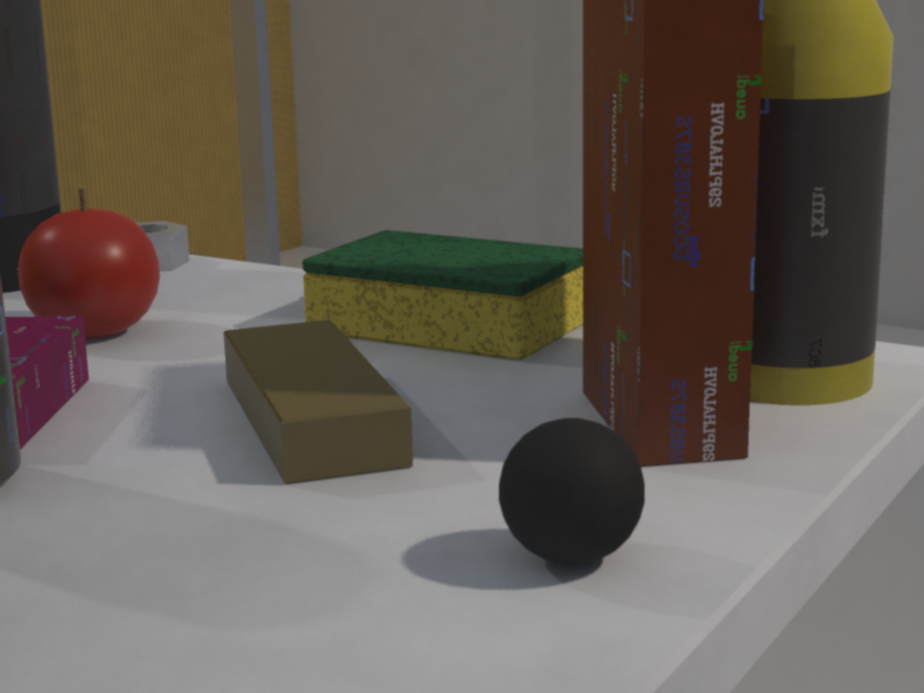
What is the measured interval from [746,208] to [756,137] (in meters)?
0.024

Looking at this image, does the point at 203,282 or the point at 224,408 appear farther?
the point at 203,282

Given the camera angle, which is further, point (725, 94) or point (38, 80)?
point (38, 80)

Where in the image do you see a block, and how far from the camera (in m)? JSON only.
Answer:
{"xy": [317, 401], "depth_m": 0.515}

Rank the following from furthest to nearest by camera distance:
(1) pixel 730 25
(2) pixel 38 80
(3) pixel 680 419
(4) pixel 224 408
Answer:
1. (2) pixel 38 80
2. (4) pixel 224 408
3. (3) pixel 680 419
4. (1) pixel 730 25

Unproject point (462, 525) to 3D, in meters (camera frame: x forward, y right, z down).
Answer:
(0.467, 0.000, 0.056)

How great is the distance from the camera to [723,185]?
1.603 feet

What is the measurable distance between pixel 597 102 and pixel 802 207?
8.6 cm

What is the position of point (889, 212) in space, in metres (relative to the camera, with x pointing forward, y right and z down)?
(3.878, 1.115, -0.350)

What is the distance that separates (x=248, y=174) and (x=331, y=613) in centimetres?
240.7

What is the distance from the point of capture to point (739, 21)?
474 mm

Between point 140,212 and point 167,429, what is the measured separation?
3.988m

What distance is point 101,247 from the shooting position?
0.658 meters

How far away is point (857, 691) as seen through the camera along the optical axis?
2120mm

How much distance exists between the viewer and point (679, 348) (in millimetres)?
502

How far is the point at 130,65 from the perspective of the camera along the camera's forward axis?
4.321 m

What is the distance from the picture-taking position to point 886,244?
3.904m

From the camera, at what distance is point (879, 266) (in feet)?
1.893
